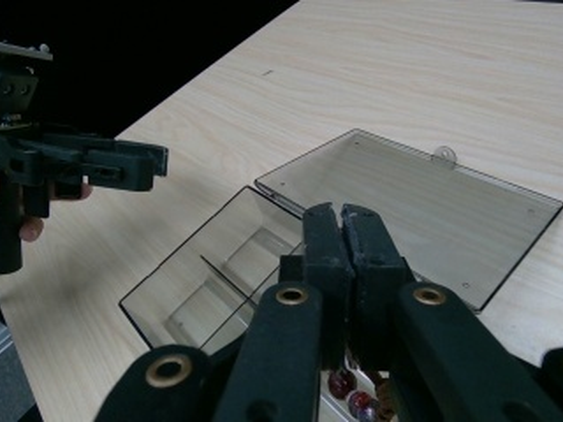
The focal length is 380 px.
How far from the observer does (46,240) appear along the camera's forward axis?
1.351 ft

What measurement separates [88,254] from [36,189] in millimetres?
117

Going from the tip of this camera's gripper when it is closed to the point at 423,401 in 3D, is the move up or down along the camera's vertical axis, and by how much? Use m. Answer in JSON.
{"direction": "down", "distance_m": 0.025}

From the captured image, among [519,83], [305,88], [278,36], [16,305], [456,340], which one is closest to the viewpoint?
[456,340]

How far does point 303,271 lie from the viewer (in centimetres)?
8.4

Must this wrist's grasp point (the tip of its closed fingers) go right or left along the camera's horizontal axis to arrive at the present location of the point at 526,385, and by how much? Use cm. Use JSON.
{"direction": "right", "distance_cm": 1.6}

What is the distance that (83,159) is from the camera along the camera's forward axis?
252mm

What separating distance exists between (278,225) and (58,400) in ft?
0.668

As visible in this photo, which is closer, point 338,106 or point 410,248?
point 410,248

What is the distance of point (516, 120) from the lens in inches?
12.06

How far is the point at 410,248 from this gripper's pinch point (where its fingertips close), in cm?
17.2

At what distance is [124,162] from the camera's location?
0.254m

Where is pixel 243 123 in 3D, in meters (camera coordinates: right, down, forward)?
(-0.042, -0.097, 0.430)

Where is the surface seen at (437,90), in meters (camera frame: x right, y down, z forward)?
(0.151, -0.117, 0.361)

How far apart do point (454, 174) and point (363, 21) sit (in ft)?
0.983

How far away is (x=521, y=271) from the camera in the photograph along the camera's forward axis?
23.0cm

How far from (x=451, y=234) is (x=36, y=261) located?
38.9cm

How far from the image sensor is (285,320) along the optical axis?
6.4 centimetres

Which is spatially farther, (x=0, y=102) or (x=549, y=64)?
(x=549, y=64)

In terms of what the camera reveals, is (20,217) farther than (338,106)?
No

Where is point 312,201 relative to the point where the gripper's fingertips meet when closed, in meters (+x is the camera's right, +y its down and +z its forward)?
(0.011, -0.015, 0.211)

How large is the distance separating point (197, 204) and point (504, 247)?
10.23 inches

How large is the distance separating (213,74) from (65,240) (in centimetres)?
28.3

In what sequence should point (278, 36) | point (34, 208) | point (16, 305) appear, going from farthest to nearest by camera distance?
point (278, 36) > point (16, 305) > point (34, 208)

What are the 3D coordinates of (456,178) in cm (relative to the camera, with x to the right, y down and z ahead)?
(13.6, -2.5, 28.9)

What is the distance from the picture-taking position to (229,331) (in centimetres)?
27.0

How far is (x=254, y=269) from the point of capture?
297mm
